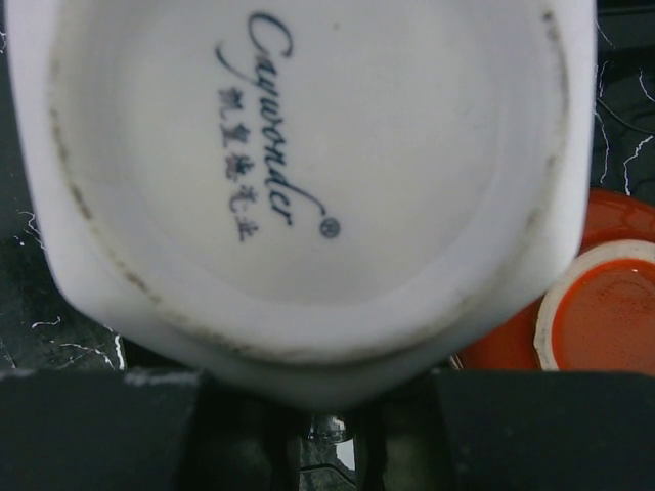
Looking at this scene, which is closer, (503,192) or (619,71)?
(503,192)

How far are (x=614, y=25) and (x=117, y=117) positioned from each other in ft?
0.73

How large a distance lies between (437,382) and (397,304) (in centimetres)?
2.5

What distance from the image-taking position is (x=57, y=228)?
0.06m

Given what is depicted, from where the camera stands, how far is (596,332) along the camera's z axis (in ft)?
0.35

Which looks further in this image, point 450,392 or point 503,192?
point 503,192

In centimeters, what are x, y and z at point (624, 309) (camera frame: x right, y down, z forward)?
(7.9, 1.6, 10.7)

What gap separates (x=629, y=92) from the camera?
188 millimetres

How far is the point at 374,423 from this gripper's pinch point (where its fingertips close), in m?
0.09

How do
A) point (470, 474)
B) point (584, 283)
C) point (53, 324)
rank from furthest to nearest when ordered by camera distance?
1. point (53, 324)
2. point (584, 283)
3. point (470, 474)

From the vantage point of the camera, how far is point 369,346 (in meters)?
0.06

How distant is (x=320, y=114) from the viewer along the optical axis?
6.6 centimetres

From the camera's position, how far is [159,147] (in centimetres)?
6.3

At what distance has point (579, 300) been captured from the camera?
0.11 metres

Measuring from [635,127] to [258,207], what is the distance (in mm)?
208

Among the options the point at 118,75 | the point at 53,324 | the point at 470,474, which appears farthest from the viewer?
the point at 53,324

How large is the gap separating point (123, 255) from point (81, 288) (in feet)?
0.04

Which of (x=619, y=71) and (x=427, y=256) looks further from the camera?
(x=619, y=71)

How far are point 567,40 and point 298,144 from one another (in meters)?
0.05

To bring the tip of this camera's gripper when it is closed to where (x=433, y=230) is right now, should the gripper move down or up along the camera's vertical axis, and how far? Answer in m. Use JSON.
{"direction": "up", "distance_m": 0.023}

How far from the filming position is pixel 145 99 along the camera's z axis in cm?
6.2

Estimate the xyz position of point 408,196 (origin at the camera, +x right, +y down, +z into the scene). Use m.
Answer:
(0.013, -0.009, 0.066)

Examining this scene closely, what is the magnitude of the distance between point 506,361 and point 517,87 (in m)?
0.08

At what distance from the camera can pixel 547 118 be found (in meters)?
0.06

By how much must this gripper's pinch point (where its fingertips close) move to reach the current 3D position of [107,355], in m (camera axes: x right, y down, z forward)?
(-0.102, 0.030, 0.035)

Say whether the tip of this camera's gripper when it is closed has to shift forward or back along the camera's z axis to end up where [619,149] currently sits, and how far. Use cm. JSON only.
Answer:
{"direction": "forward", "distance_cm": 4.1}

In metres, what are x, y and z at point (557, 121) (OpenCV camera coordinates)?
(0.036, -0.021, 0.063)
